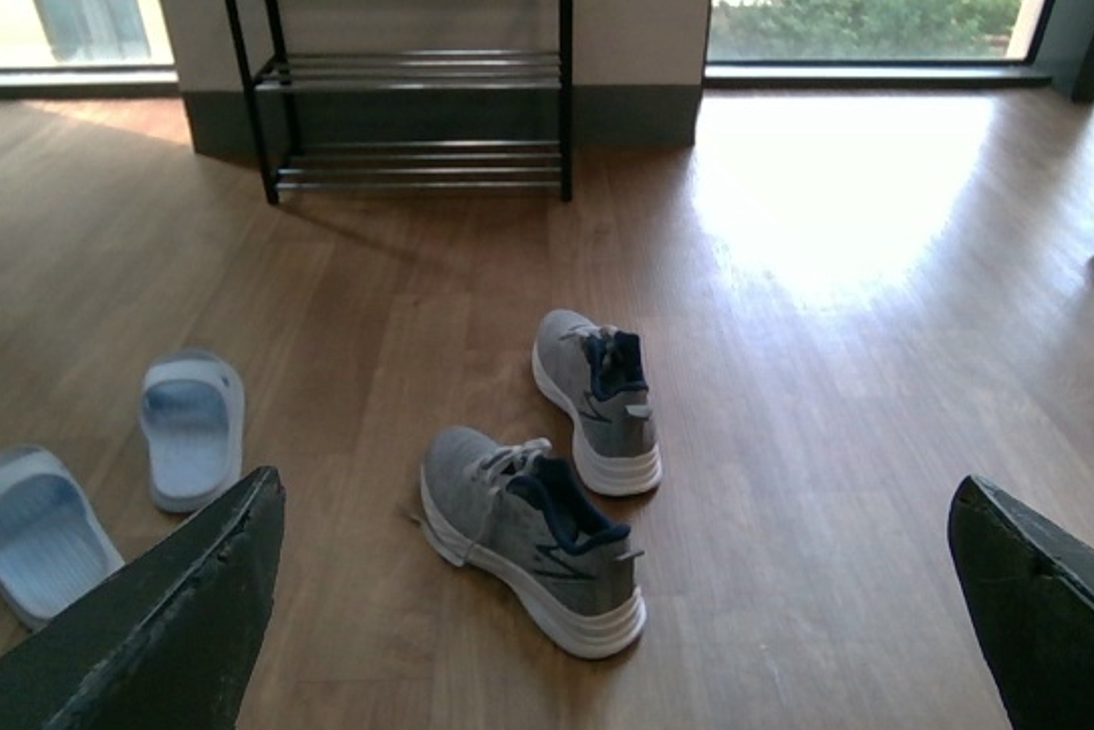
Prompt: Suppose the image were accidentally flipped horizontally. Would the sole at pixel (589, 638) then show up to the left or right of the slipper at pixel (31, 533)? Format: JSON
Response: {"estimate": "left"}

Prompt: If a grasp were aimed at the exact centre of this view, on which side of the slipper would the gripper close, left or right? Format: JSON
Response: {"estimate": "right"}

